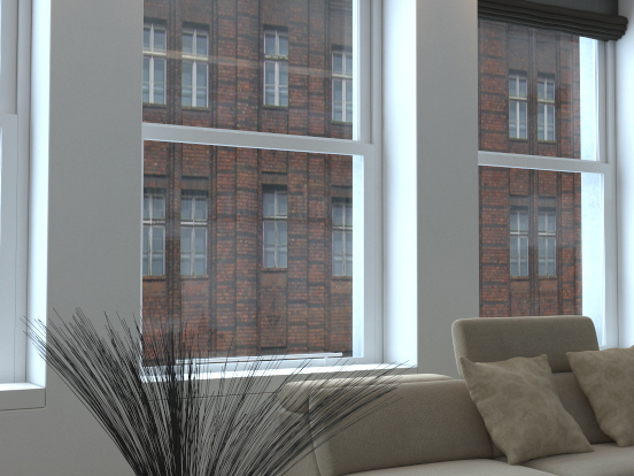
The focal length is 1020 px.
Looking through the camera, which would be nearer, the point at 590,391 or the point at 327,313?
the point at 590,391

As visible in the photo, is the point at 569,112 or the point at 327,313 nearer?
the point at 327,313

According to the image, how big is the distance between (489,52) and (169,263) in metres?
2.33

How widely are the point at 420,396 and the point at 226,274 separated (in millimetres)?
1327

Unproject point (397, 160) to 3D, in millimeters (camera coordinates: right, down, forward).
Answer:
(428, -409, 5350)

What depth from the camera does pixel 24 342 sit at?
4561mm

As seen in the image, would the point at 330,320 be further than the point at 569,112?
No

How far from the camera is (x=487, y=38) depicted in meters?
5.92

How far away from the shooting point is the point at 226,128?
5.10m

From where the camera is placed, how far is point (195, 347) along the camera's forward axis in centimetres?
494

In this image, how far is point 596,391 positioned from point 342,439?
4.16ft

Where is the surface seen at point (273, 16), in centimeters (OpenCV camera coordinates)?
(-22, -114, 525)

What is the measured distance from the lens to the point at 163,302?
4876 millimetres

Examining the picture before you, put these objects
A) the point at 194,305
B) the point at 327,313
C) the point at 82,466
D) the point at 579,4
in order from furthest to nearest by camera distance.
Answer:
the point at 579,4
the point at 327,313
the point at 194,305
the point at 82,466

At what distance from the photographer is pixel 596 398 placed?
174 inches

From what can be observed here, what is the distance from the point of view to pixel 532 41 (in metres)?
6.08

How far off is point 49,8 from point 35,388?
157cm

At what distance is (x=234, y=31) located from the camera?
16.9 feet

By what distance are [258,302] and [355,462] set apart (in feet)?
4.69

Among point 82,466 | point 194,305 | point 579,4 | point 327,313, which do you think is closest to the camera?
point 82,466

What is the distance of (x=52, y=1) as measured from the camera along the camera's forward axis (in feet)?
14.2

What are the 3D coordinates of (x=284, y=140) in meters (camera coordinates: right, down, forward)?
(-0.16, -0.49, 5.20)

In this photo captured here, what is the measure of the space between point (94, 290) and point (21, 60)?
1092 millimetres
